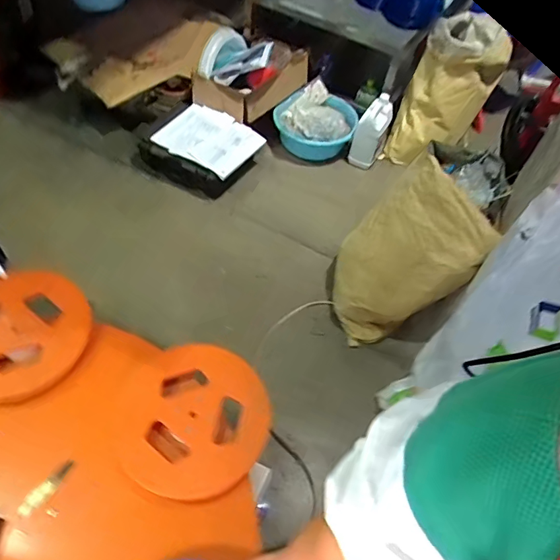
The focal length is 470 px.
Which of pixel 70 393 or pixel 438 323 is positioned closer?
pixel 70 393

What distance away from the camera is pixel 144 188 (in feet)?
6.423

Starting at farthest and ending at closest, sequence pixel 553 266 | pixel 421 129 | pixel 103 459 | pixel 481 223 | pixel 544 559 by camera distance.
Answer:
pixel 421 129, pixel 481 223, pixel 553 266, pixel 103 459, pixel 544 559

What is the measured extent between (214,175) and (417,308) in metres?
0.914

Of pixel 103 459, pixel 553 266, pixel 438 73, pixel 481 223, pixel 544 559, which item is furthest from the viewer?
pixel 438 73

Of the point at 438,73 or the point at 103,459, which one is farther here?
the point at 438,73

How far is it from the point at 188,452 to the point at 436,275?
785 millimetres

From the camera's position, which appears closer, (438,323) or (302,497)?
(302,497)

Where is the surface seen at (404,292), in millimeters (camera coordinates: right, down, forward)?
(357, 35, 1354)

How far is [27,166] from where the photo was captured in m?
2.045

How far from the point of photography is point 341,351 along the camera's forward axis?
1.534 metres

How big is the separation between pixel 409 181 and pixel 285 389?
0.709m

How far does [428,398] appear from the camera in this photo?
1.155 feet

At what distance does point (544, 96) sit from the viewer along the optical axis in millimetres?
1220

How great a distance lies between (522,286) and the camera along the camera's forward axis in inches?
41.80

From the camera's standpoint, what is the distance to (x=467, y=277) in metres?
1.210

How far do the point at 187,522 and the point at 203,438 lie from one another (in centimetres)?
13.1

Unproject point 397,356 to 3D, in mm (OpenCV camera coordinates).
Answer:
(373, 243, 1503)

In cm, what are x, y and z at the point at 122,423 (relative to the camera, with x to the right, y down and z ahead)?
(-27.6, 25.2, 82.7)

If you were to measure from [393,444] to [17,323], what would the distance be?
81.4 centimetres

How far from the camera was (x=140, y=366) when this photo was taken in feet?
2.928

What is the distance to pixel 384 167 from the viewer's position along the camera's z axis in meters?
2.058

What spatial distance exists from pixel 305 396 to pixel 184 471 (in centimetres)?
69.2
